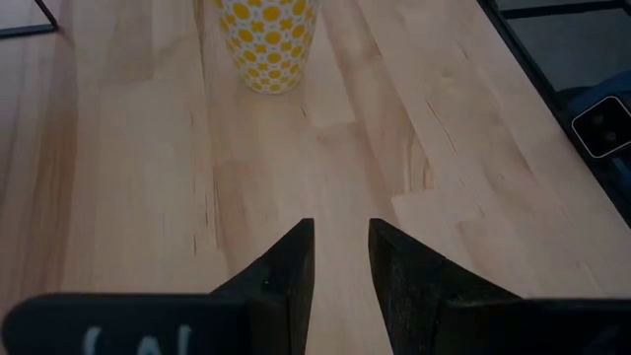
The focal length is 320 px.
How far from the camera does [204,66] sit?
31.7cm

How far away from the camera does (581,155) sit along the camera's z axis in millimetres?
300

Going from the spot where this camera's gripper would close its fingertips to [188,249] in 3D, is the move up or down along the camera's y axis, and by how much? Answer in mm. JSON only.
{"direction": "down", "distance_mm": 33}

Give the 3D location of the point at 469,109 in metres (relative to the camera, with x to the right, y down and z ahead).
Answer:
(0.152, -0.071, 0.318)

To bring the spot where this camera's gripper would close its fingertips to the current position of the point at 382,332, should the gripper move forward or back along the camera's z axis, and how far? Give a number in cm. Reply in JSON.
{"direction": "forward", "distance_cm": 11.5}

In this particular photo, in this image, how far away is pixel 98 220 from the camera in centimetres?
24.3

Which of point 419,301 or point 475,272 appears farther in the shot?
point 475,272

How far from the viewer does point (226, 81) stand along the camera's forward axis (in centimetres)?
31.1

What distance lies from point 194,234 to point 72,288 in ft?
0.29

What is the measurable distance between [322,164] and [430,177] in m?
0.10

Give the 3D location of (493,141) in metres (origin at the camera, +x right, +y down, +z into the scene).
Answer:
(0.168, -0.037, 0.304)

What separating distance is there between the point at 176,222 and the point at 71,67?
0.20 m

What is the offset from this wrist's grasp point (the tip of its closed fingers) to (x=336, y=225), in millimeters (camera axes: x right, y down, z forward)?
(5, 17, 147)

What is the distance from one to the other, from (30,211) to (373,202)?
268mm

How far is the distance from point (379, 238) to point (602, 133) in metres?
0.30

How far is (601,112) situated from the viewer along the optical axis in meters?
0.28

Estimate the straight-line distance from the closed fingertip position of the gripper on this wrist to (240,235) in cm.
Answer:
15.6

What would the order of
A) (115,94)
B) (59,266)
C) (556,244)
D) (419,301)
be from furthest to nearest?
1. (115,94)
2. (556,244)
3. (59,266)
4. (419,301)

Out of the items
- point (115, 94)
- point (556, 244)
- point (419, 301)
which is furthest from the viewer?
point (115, 94)

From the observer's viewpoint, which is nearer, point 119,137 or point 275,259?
point 275,259

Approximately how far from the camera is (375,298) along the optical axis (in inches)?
9.21

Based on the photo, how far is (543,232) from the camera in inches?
10.52

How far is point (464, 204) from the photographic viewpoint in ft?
0.89

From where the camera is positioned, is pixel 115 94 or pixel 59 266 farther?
pixel 115 94

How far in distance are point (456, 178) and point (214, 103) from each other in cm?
23.2

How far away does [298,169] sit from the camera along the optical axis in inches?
10.84

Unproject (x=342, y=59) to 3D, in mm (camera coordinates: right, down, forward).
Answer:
(26, -127, 335)
